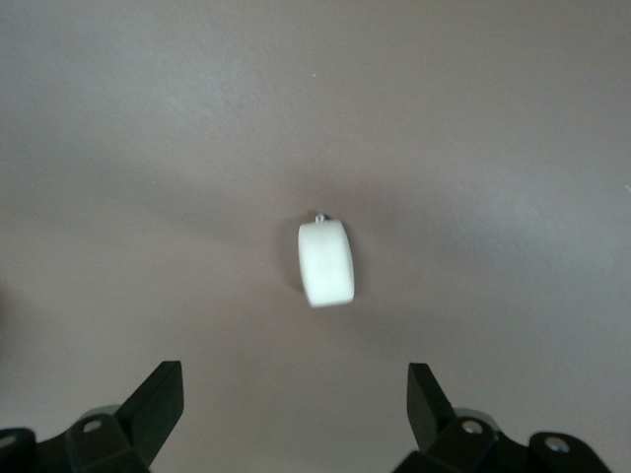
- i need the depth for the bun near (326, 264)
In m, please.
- 0.269 meters.
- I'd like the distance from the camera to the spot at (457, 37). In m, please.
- 0.270 meters.
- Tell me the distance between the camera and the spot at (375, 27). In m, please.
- 0.267 meters.
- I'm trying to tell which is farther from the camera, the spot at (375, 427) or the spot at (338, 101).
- The spot at (375, 427).
